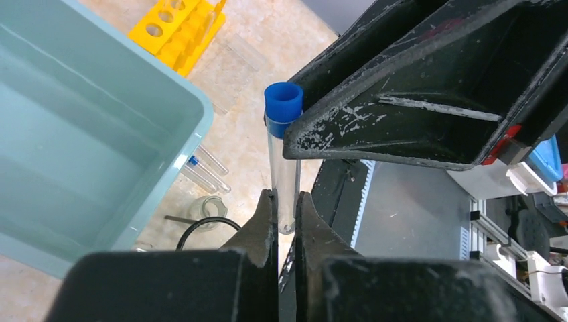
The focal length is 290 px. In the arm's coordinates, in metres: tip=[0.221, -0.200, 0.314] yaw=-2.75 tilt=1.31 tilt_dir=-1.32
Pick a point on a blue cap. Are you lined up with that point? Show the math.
Blue cap: pixel (282, 93)
Going straight down, the gripper lands at: (288, 198)
Gap right in the image ~ -0.032 m
Gap up in the image ~ 0.020 m
Image right, in the arm's axes = (cos(yaw), sin(yaw)) = (cos(-2.75), sin(-2.75)) = (-0.924, -0.382)
Image up, in the arm's axes = (-sin(yaw), cos(yaw)) = (0.382, -0.924)
Move = gap right * image right + gap up * image up = -0.032 * (-0.924, -0.382) + 0.020 * (0.382, -0.924) = (0.037, -0.006) m
Target = tip + move = (0.221, -0.200) + (0.037, -0.006) = (0.258, -0.206) m
Length of the move = sqrt(0.037**2 + (-0.006)**2) = 0.037 m
Lined up (within 0.02 m)? 0.037 >= 0.02, so no
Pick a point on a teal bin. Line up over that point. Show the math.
Teal bin: pixel (107, 119)
Going straight down, the gripper lands at: (288, 198)
Gap right in the image ~ -0.129 m
Gap up in the image ~ 0.166 m
Image right, in the arm's axes = (cos(yaw), sin(yaw)) = (cos(-2.75), sin(-2.75)) = (-0.924, -0.382)
Image up, in the arm's axes = (-sin(yaw), cos(yaw)) = (0.382, -0.924)
Move = gap right * image right + gap up * image up = -0.129 * (-0.924, -0.382) + 0.166 * (0.382, -0.924) = (0.183, -0.104) m
Target = tip + move = (0.221, -0.200) + (0.183, -0.104) = (0.404, -0.304) m
Length of the move = sqrt(0.183**2 + (-0.104)**2) = 0.210 m
Lined up before moving (within 0.02 m)? 0.210 >= 0.02, so no
